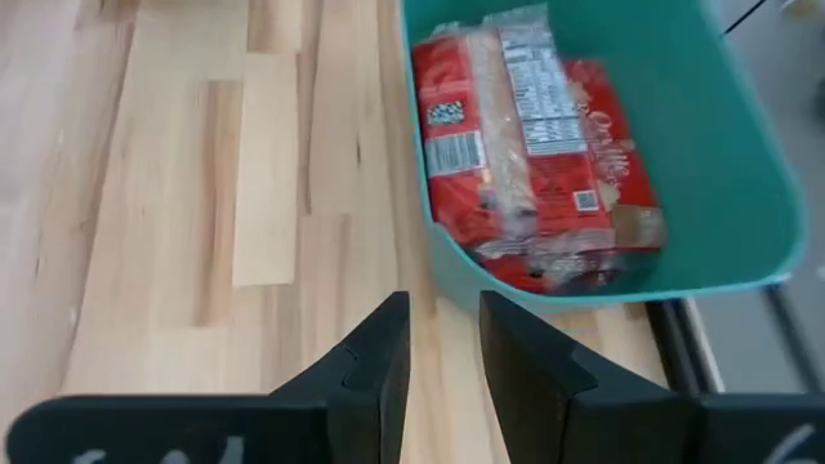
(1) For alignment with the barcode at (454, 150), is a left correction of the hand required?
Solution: No
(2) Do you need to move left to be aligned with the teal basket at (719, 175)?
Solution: No
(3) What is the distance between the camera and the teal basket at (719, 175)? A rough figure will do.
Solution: The distance from the camera to the teal basket at (719, 175) comes out to 25 centimeters.
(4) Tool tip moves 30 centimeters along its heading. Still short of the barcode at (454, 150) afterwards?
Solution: No
